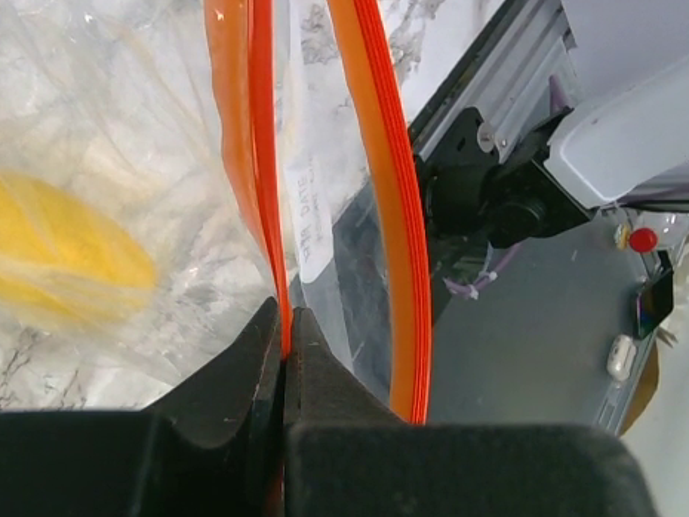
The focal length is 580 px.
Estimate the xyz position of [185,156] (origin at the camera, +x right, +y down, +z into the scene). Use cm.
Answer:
(-10.0, -6.5, 36.0)

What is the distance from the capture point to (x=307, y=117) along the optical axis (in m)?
0.428

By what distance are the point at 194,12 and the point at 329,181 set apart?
155mm

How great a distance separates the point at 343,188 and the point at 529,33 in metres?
0.329

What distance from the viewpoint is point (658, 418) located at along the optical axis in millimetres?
2427

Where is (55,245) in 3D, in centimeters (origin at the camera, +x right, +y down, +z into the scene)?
(-15.5, -0.7, 30.0)

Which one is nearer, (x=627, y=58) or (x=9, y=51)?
(x=9, y=51)

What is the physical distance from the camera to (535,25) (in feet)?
2.109

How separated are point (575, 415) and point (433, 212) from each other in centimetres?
42.4

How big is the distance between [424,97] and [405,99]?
28 mm

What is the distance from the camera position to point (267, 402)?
0.276ft

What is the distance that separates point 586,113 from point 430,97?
0.554ft

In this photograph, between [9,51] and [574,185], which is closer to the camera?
[9,51]

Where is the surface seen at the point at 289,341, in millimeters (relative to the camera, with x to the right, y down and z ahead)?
(-11, 16, 114)

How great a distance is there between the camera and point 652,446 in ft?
7.754

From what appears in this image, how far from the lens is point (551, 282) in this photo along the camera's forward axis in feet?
2.302

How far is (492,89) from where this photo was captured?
1.943 feet

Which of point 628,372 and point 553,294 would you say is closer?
point 553,294

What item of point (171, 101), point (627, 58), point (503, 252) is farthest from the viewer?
point (627, 58)

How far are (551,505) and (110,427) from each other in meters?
0.024

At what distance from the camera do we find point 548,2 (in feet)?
2.151

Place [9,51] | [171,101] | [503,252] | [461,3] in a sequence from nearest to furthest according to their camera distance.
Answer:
[9,51] < [171,101] < [461,3] < [503,252]

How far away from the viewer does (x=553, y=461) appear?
0.032 meters
